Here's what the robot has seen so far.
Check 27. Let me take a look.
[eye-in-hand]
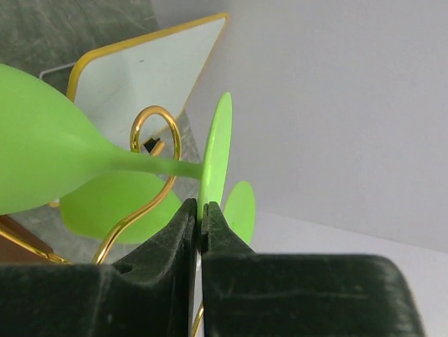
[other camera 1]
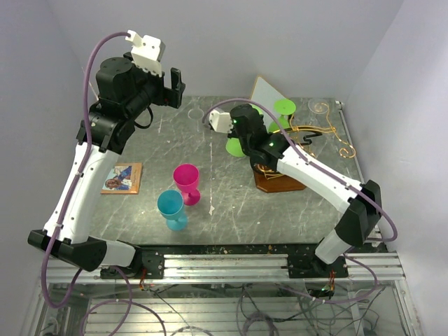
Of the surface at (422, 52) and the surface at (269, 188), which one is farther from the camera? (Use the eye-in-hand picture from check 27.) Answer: The surface at (269, 188).
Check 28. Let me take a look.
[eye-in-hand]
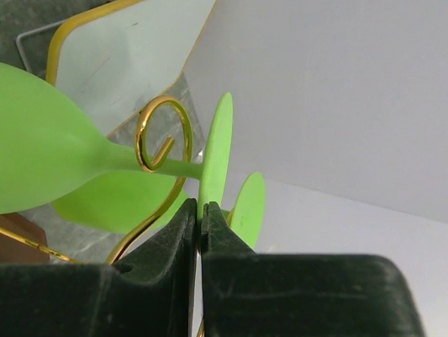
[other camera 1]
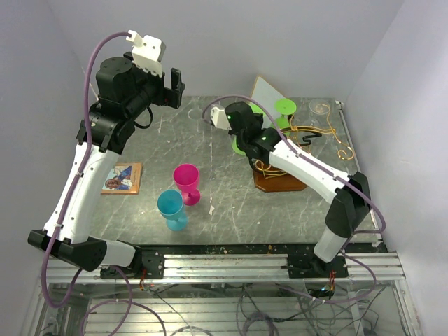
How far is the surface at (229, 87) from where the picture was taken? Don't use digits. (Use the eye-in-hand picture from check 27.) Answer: Fifty-eight centimetres.
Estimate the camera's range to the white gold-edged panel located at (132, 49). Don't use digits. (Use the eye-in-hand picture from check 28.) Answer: Thirty-one centimetres.
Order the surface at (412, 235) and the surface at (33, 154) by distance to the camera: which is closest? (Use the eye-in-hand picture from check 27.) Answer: The surface at (33, 154).
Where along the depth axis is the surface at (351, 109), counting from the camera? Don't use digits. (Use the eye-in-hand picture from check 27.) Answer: Fifty-two centimetres.
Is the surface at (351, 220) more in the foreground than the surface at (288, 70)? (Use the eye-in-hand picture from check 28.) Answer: Nope.
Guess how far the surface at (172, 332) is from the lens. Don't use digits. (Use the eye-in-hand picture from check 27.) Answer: Six centimetres.
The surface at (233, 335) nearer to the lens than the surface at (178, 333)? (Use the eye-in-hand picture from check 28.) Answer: Yep.
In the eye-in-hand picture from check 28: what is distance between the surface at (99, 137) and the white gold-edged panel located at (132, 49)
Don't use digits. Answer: Nineteen centimetres.
